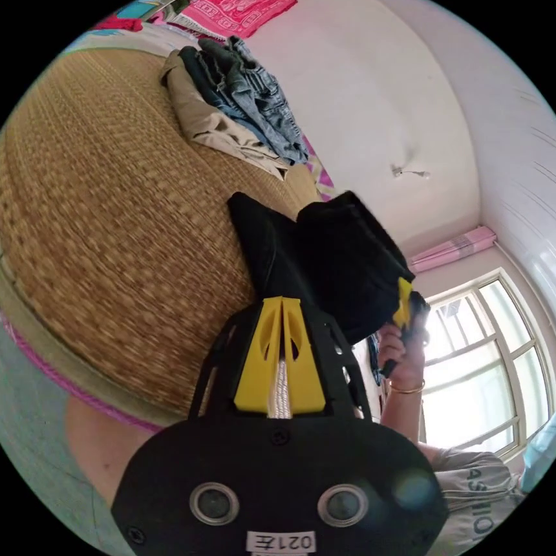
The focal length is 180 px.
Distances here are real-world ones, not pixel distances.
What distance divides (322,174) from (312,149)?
40.2 cm

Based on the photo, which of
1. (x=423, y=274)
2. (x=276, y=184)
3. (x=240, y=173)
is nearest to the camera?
(x=240, y=173)

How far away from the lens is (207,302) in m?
0.195

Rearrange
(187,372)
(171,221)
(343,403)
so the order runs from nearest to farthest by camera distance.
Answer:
(343,403)
(187,372)
(171,221)

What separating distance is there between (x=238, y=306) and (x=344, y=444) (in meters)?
0.210

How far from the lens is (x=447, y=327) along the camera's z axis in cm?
206.2

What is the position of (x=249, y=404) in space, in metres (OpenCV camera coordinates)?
(-0.011, 0.047, 0.057)

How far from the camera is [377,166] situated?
2.136 m

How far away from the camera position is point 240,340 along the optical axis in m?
0.085

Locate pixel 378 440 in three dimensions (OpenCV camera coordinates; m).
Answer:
(0.032, 0.051, 0.037)

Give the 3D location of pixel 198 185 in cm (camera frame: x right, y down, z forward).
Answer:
(-12.7, -15.0, 25.7)

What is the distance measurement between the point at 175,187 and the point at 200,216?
57mm

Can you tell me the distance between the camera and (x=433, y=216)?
238.0 cm

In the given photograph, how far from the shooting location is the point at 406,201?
237.4cm

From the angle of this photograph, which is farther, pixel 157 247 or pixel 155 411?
pixel 157 247

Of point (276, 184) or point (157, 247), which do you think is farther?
point (276, 184)

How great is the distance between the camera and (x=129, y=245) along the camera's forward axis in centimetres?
13.6

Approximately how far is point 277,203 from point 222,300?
1.396 feet

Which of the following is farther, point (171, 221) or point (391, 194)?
point (391, 194)

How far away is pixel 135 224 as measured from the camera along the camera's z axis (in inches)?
5.79

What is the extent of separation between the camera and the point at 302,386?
0.065 meters

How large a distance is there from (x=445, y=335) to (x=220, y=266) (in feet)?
10.933

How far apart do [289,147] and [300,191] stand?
1.499 feet
